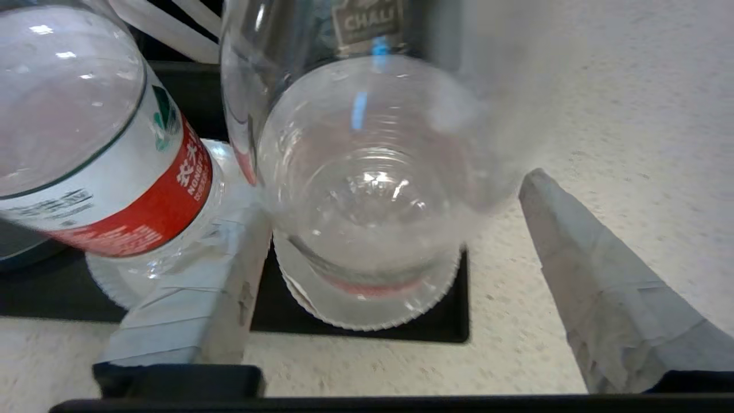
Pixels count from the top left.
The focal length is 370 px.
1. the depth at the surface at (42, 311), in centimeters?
around 19.8 centimeters
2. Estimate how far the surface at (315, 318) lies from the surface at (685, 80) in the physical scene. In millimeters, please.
around 327 millimeters
